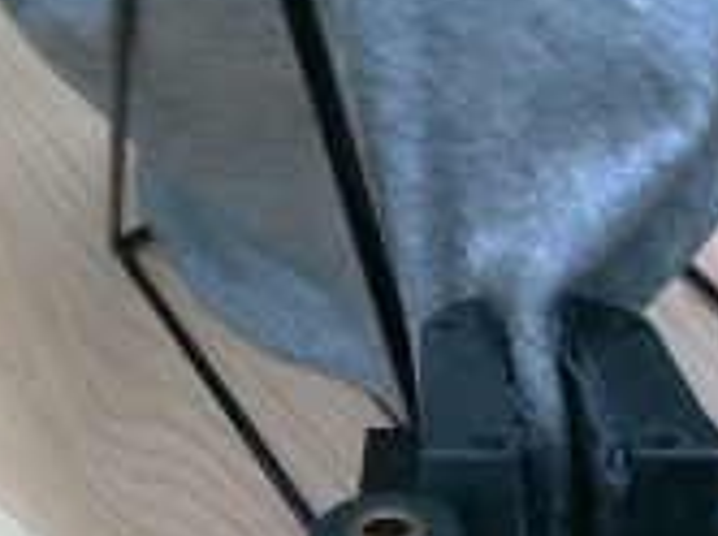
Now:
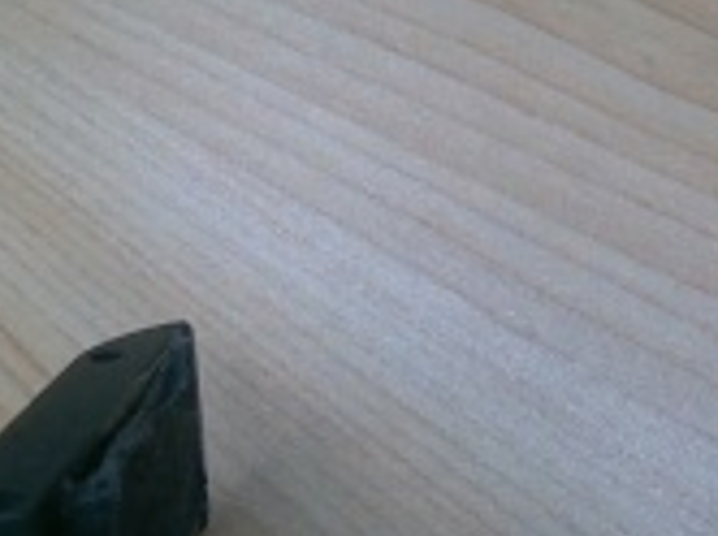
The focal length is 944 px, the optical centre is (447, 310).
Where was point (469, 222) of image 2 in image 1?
out of view
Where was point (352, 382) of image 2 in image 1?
out of view
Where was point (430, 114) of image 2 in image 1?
out of view
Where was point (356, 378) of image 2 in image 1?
out of view
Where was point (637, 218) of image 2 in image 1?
out of view
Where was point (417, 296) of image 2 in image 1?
out of view
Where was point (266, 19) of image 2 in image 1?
out of view
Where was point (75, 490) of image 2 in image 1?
on the gripper
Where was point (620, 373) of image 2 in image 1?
out of view
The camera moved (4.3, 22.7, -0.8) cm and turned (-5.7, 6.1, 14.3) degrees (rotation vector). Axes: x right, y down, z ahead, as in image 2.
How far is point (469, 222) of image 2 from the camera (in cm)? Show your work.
Match in image 1: out of view, so can't triangulate
Estimated depth ≈ 12.2 cm
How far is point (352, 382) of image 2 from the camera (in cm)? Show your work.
Match in image 1: out of view, so can't triangulate
Estimated depth ≈ 11.1 cm
